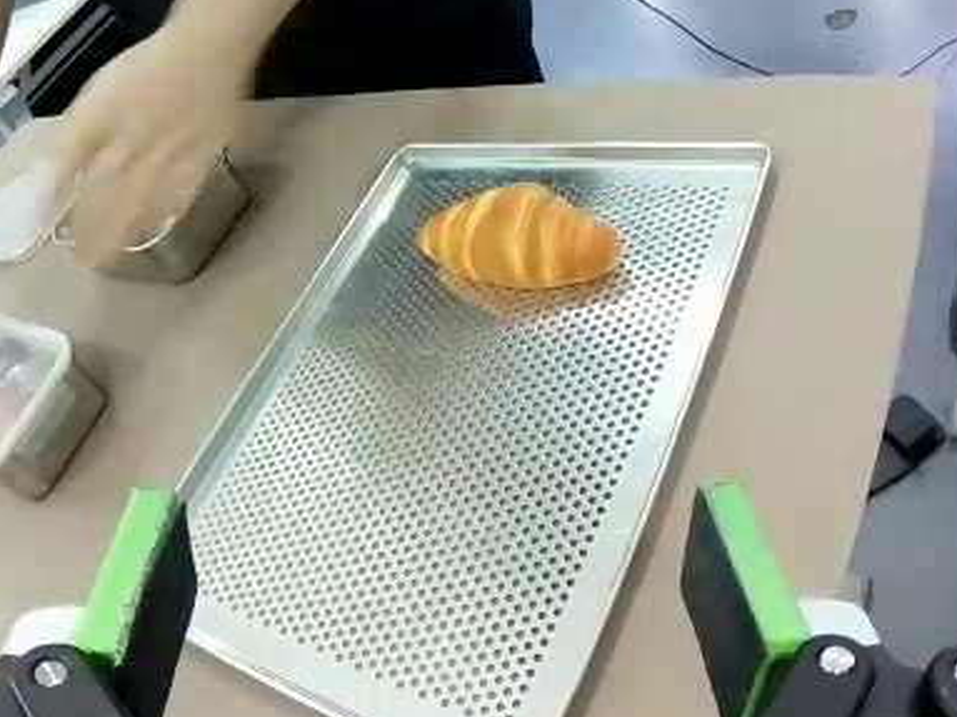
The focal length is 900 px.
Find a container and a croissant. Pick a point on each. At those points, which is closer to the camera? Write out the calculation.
Container: pixel (38, 400), depth ≈ 62.1 cm
Croissant: pixel (520, 238), depth ≈ 54.3 cm
Depths: 54.3 < 62.1
Closer to the camera: croissant
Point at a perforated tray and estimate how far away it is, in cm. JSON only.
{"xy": [426, 478], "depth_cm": 50.1}
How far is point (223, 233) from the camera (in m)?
0.767
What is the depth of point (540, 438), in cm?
48.5
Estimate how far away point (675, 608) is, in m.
0.386
